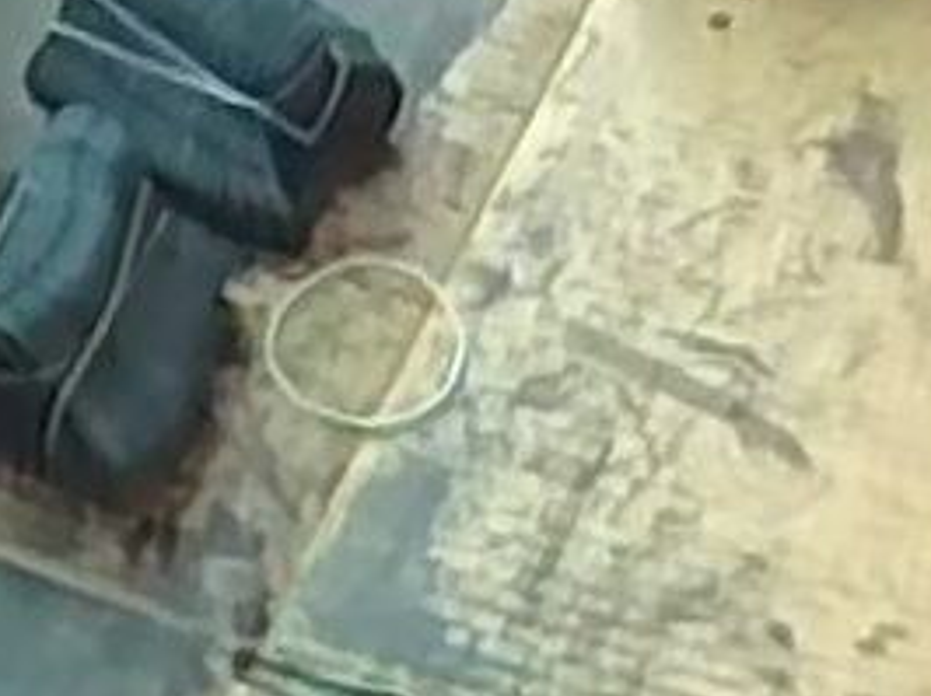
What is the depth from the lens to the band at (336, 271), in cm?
72.7
